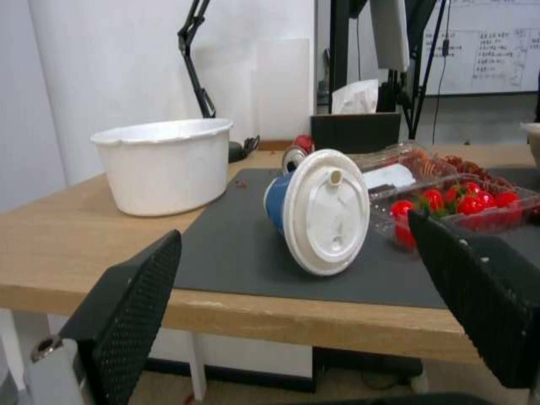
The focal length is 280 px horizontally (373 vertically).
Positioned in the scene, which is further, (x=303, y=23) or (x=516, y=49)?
(x=516, y=49)

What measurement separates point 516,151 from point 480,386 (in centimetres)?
80.6

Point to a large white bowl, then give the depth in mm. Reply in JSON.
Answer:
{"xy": [163, 162], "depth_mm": 379}

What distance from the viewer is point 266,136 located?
813mm

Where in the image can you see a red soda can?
(298,152)

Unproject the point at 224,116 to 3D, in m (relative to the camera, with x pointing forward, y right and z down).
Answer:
(0.864, -0.138, -0.209)

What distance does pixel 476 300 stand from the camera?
0.262 ft

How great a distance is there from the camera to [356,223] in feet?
0.835

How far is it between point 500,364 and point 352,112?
73.0 cm

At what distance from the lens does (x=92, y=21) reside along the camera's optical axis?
0.856 m

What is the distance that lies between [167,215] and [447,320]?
357 millimetres

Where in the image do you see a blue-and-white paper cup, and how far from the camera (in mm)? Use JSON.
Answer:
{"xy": [315, 211], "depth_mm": 240}

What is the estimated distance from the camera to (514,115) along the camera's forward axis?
250.5cm

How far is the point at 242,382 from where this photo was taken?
1149mm

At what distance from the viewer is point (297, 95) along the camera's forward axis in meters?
0.771

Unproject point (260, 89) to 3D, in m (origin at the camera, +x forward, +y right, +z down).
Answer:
(0.781, -0.024, -0.247)

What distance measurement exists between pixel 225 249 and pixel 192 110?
646mm

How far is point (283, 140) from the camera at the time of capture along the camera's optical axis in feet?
2.657

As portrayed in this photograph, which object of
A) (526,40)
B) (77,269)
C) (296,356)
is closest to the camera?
(77,269)

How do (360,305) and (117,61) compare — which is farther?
(117,61)
